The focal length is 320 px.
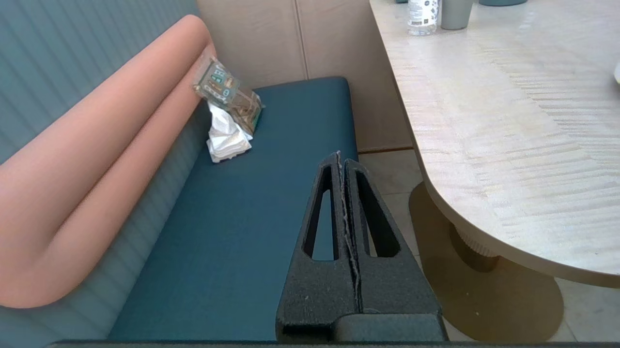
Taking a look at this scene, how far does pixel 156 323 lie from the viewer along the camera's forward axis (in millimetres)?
611

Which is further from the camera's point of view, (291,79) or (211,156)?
(291,79)

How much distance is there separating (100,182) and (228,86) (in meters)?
0.583

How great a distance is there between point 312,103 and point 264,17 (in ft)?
1.385

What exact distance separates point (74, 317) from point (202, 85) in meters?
0.684

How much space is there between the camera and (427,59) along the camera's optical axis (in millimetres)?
650

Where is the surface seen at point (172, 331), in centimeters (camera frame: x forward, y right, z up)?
(59.2, -26.0, -28.8)

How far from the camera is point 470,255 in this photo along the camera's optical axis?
105.4 cm

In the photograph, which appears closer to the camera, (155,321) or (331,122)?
(155,321)

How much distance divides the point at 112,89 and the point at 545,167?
760 millimetres

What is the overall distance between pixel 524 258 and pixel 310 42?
124.6 cm

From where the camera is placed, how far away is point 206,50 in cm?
108.9

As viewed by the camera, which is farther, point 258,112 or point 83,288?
point 258,112

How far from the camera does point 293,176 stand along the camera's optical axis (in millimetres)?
885

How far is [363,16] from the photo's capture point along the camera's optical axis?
49.73 inches

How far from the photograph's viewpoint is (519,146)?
404 millimetres

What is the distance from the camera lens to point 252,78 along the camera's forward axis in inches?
56.46

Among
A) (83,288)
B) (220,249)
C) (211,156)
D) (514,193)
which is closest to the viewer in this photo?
(514,193)

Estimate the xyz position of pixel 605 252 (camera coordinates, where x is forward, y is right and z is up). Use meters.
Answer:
(0.278, 0.261, -0.065)

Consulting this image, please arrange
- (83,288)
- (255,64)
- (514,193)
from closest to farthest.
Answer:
(514,193), (83,288), (255,64)

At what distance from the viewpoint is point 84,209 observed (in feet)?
1.777

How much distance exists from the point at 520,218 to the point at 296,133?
0.803m

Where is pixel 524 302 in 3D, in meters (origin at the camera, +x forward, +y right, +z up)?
(0.928, 0.634, -0.368)
